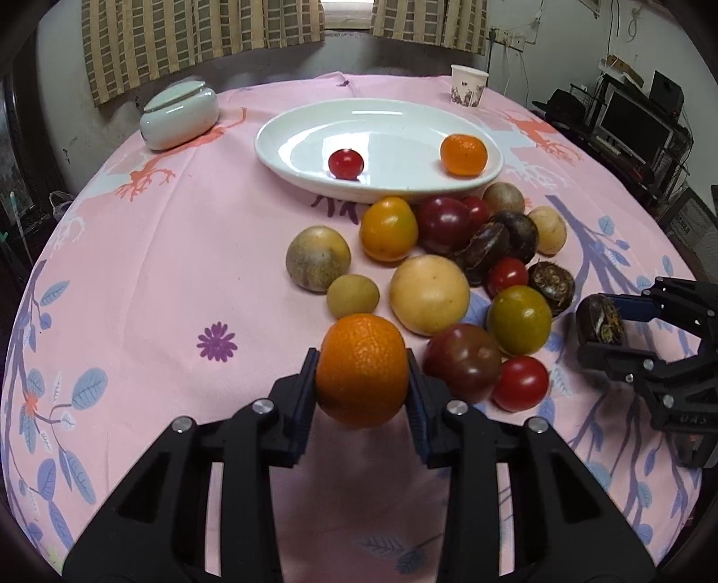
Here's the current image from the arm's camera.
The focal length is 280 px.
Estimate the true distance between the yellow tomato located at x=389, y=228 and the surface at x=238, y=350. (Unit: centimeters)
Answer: ~11.3 centimeters
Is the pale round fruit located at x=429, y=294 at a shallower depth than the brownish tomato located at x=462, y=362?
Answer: no
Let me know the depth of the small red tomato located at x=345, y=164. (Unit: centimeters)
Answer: Close to 21.2 centimeters.
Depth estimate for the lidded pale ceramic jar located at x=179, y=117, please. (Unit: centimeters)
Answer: The camera is 27.8 centimeters from the lidded pale ceramic jar located at x=179, y=117.
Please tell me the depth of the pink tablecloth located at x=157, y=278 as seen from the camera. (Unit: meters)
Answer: Its depth is about 0.165 meters.
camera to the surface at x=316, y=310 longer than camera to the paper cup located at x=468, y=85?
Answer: no
